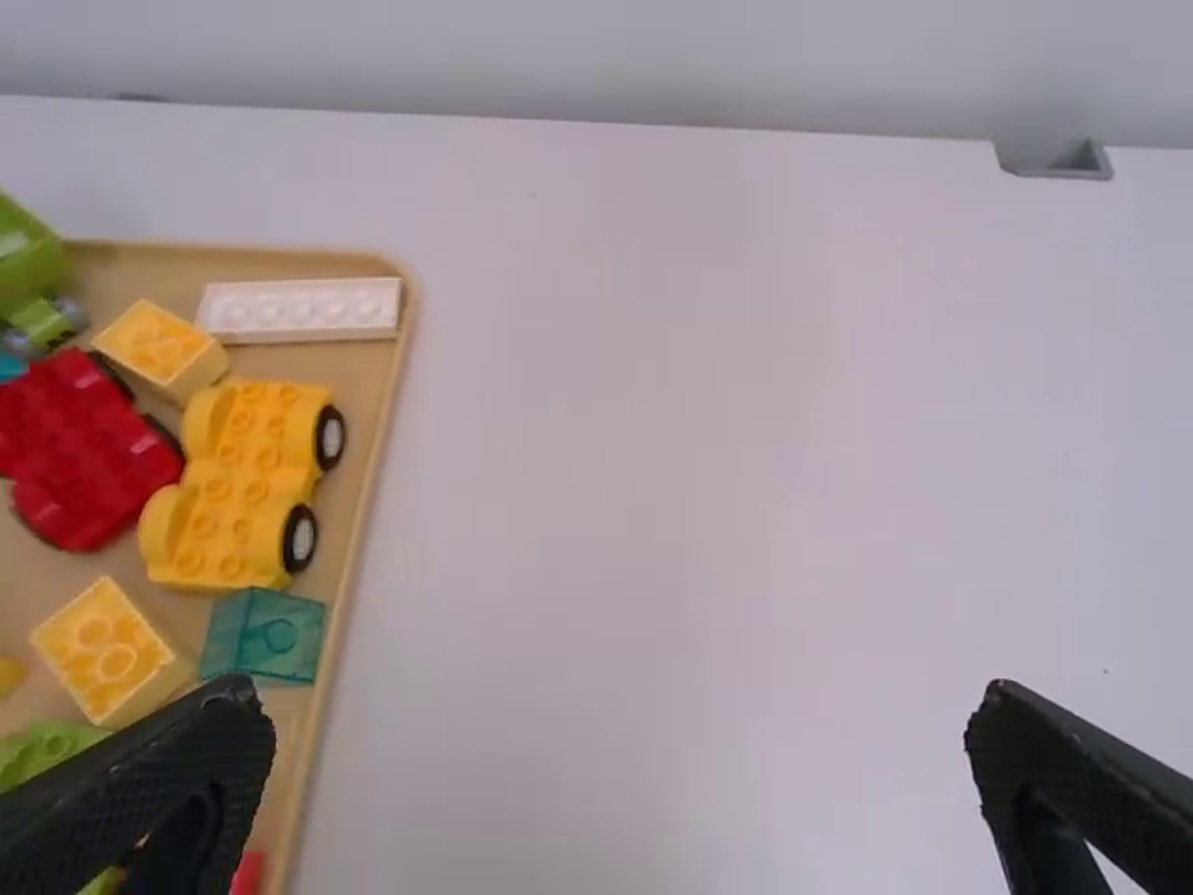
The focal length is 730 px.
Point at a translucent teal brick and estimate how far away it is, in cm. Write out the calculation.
Position in the image: (265, 638)
Edges: (207, 631), (322, 642)
Size in pixels = √((322 − 207)² + (642 − 631)²) = 116 px
Real size ≈ 4.2 cm
Distance = focal length × real size ÷ size in pixels = 730 × 4.2 ÷ 116 = 26.4 cm
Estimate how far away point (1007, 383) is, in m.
0.358
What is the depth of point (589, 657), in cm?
29.2
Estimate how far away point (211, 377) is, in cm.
34.2
